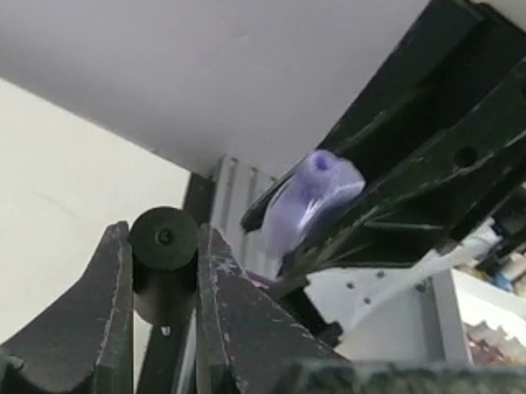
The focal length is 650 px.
**To pick up the purple bottle at pixel <325, 180>, how wide is it across? Report lengths in cm. Answer in JSON.**
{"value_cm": 1.7}

**Give me the range from the camera to the purple bottle at pixel <325, 180>. Report lengths in cm. Answer in JSON.**
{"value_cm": 23.0}

**How big is the purple bottle at pixel <325, 180> along its longest side? Report lengths in cm. Answer in JSON.**
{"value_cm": 4.4}

